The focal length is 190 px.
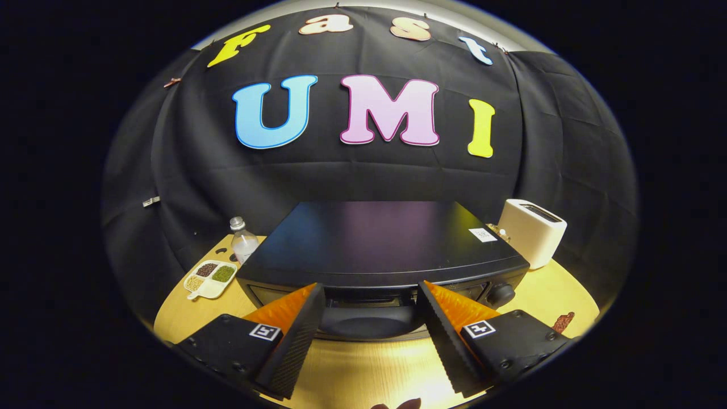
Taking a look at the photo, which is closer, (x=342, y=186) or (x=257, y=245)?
(x=257, y=245)

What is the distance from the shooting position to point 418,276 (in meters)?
0.155

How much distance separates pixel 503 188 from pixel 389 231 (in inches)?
32.90

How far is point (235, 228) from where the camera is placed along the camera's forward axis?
0.270 meters

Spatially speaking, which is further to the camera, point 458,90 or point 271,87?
point 458,90

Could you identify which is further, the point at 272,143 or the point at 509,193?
the point at 509,193

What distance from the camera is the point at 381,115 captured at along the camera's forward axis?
1.803 feet

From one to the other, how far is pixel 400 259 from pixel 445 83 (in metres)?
0.764

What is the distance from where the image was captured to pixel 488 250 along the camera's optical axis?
18.5 centimetres

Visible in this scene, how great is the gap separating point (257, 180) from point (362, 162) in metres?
0.388

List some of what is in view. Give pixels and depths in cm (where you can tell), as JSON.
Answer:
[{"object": "white slot toaster", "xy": [531, 229]}, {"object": "wooden table", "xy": [352, 375]}, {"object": "curved door handle", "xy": [369, 326], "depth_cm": 11.5}, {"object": "control knob", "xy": [501, 293], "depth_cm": 15.2}, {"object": "small water bottle", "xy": [243, 241]}, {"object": "black toaster oven", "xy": [375, 239], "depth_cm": 21.5}]

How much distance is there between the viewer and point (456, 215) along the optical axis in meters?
0.278

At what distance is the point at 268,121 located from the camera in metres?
0.500

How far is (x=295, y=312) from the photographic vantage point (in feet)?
0.300

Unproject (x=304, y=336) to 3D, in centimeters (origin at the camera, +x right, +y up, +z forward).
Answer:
(-3.7, -8.0, 7.7)

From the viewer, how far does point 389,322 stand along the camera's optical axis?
11.5 cm

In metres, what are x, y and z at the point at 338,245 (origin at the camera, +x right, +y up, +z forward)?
(-0.035, -0.043, 0.204)

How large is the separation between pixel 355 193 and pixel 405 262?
0.507 metres
